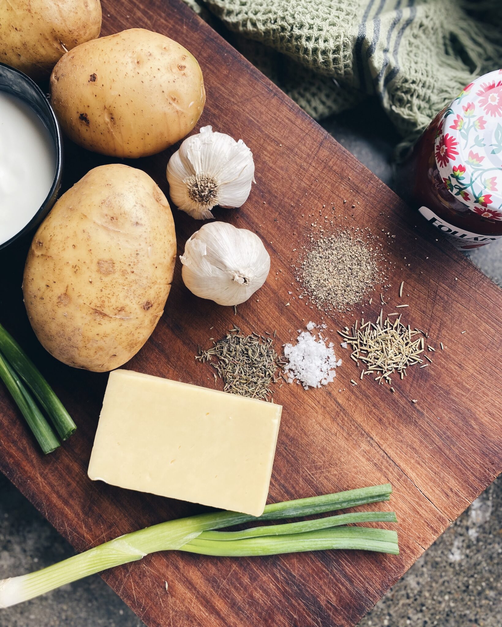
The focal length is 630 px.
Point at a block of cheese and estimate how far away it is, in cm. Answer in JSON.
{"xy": [184, 441], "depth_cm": 35.2}
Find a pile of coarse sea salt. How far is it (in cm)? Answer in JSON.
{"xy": [311, 359], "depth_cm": 37.2}
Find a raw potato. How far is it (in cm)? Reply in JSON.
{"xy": [101, 269], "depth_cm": 32.3}
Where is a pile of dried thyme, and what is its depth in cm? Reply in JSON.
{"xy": [245, 363], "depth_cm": 37.2}
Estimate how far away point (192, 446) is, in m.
0.352
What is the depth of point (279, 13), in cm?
37.1
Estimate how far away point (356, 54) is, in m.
0.379
